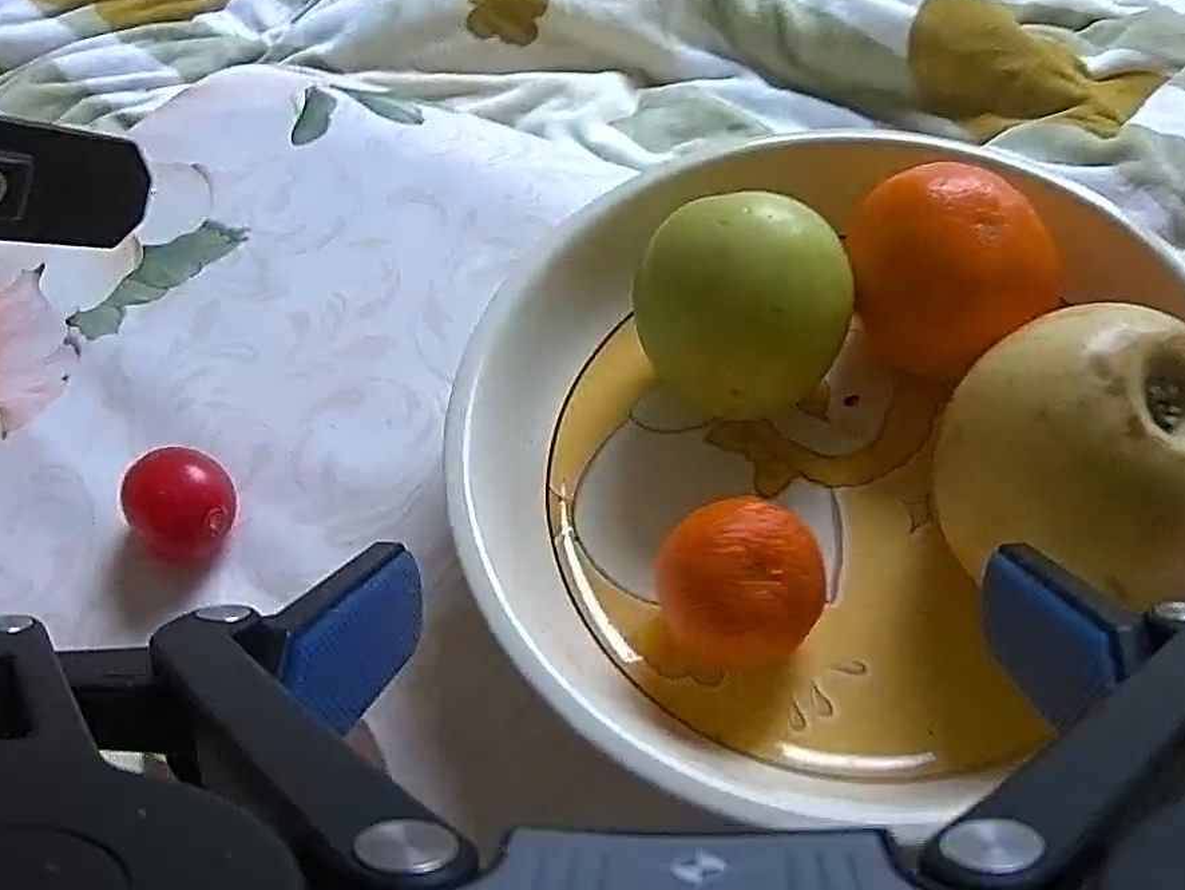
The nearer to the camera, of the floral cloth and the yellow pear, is the yellow pear.
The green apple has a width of 2.1 in.
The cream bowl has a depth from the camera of 8.1 in.
